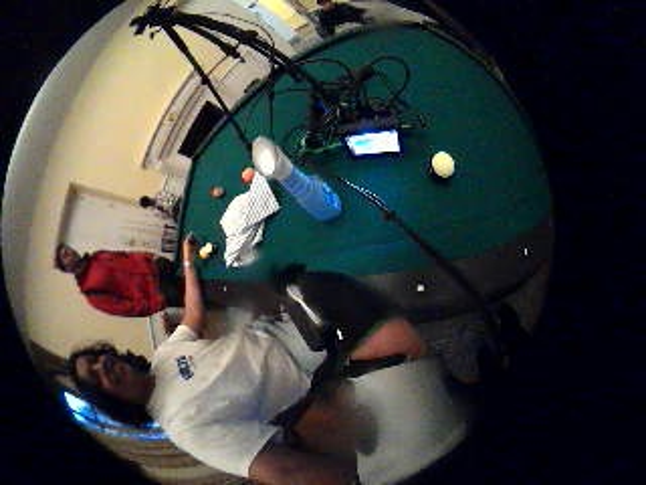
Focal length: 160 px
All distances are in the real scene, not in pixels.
If I drew a straight line from point [291, 182] to point [394, 148], how long would it be? Tell me briefly.
Answer: ~0.257 m
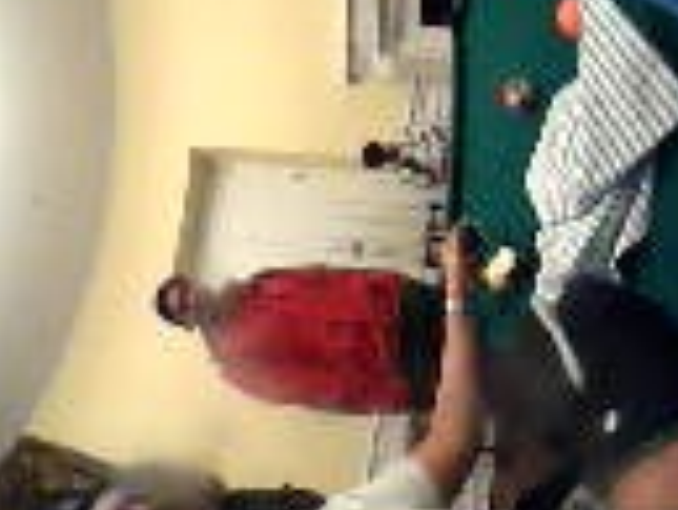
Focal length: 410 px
If I drew a straight line from point [459, 55] to point [628, 128], how long would it be? Tell me briefly.
Answer: ~1.272 m
